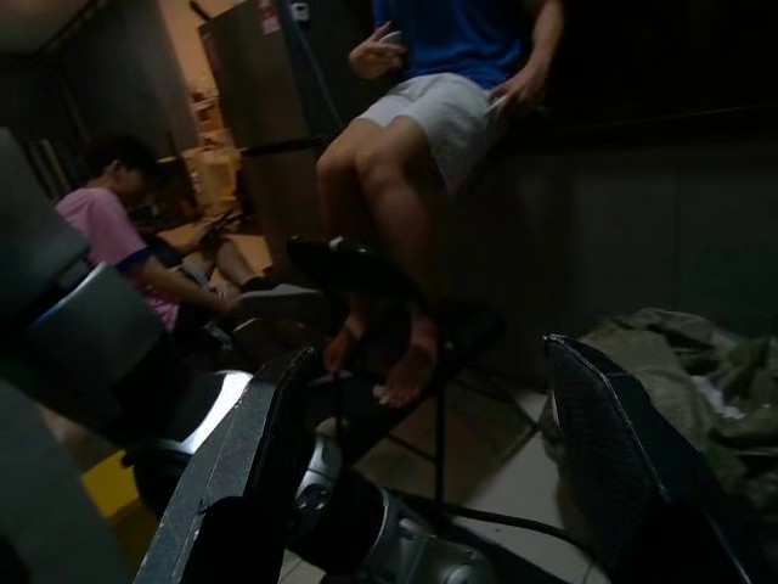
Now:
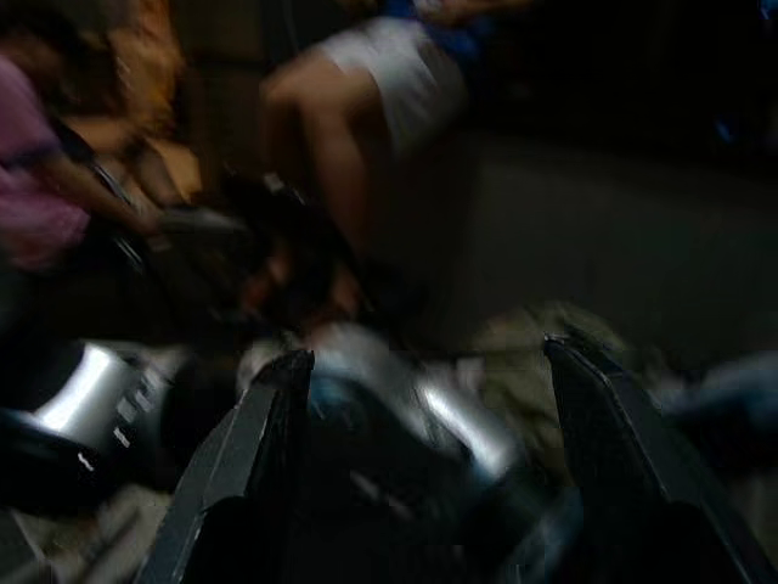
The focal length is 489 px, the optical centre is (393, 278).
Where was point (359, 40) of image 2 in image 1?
[396, 99]
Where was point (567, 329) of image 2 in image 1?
[663, 335]
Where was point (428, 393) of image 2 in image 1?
moved
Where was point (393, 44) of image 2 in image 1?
[429, 90]
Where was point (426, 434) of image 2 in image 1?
moved
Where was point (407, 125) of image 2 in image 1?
[456, 162]
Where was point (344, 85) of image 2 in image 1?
[389, 138]
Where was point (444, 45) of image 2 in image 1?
[477, 81]
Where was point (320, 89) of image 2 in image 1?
[367, 147]
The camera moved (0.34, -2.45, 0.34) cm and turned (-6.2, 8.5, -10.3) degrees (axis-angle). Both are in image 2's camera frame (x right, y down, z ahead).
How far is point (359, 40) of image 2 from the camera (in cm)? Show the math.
Same point in image 1: (396, 99)
Lens distortion: small
Corrected for the turn = (396, 99) rotated by (6.2, -8.5, 10.3) degrees = (361, 32)
Parallax in y = 32 - 40 = -8 px, too small to triangulate
Depth ~ 100.1 cm
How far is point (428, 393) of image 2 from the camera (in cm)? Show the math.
Same point in image 1: it moved, so can't triangulate
Depth ~ 18.4 cm
